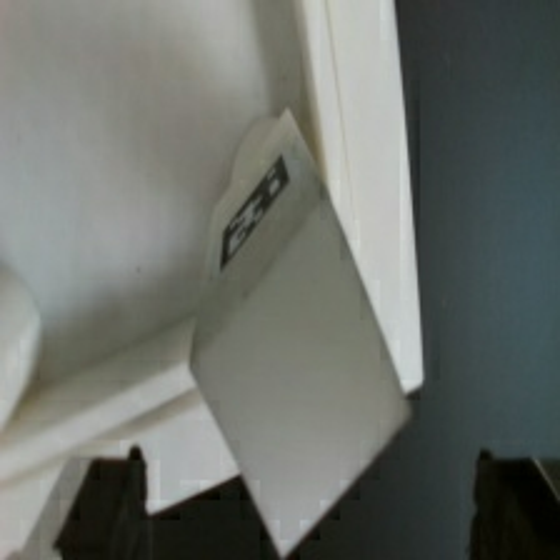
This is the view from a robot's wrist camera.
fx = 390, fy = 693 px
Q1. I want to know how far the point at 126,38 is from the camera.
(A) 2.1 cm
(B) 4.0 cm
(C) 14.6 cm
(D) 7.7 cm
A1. C

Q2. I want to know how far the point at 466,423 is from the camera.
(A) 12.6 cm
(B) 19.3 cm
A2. B

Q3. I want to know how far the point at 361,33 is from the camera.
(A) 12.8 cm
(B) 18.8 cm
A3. A

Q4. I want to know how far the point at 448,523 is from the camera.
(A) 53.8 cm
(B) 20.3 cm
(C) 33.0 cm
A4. B

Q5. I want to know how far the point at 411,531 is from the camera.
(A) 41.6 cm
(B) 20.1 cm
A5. B

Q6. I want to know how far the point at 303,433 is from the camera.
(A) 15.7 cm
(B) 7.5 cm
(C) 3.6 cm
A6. B

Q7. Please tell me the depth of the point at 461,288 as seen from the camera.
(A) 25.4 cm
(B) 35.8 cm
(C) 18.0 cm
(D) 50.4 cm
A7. C

